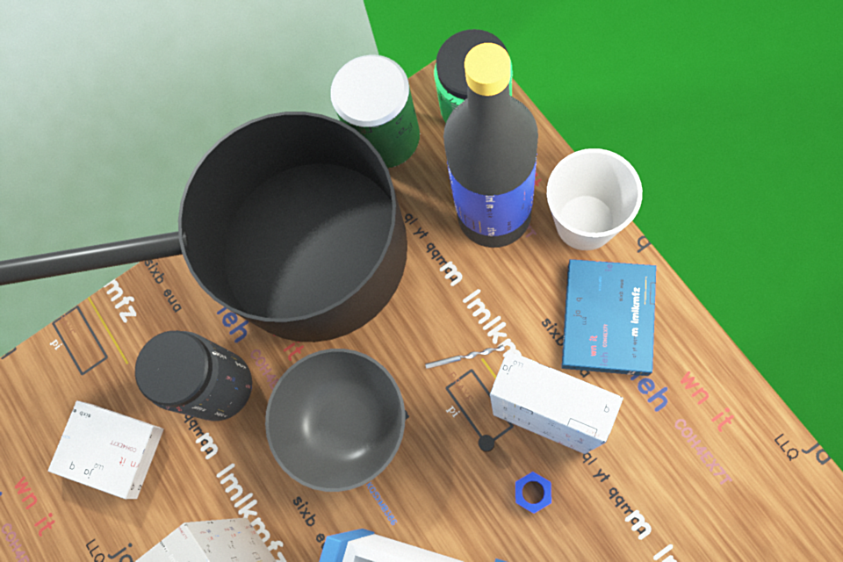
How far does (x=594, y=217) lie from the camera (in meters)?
0.825

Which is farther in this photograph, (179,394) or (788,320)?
(788,320)

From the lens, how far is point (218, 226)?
2.736 feet

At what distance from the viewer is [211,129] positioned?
1.377 meters

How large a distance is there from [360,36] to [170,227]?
0.511 meters

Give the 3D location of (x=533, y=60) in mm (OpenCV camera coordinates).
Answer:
(248, -489, 1823)

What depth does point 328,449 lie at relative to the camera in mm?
793

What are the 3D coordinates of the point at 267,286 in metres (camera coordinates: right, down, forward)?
(-0.158, 0.006, 0.842)

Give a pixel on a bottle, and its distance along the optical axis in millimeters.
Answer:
[491, 153], 630 millimeters

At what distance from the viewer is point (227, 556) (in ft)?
2.196

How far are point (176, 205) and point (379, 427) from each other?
871 millimetres

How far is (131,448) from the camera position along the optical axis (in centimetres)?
79.0

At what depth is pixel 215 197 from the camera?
81.1cm

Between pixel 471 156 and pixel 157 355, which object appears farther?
pixel 157 355

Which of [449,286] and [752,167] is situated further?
[752,167]

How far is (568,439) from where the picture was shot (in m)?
0.704

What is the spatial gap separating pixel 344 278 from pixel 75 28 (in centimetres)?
50.8

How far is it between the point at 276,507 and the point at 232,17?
2.379 feet
